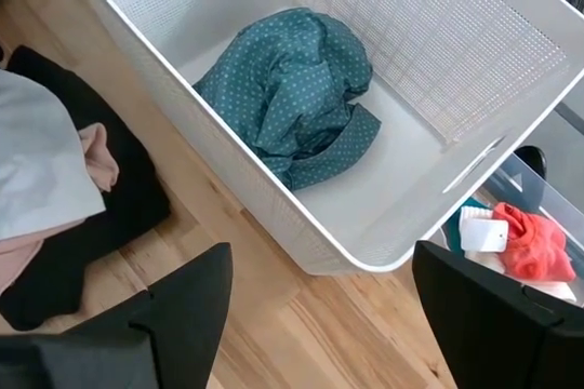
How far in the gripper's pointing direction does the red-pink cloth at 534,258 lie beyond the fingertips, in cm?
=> 22.9 cm
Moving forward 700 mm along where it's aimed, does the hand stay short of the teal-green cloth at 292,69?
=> no
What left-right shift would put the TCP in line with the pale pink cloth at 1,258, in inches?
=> 11.3 in to the left
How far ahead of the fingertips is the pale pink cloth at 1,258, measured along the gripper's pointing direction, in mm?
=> 186 mm
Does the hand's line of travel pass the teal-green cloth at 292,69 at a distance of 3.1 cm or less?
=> no
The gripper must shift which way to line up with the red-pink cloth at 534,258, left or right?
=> right
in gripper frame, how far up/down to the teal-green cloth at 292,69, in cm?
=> 4.9 cm up
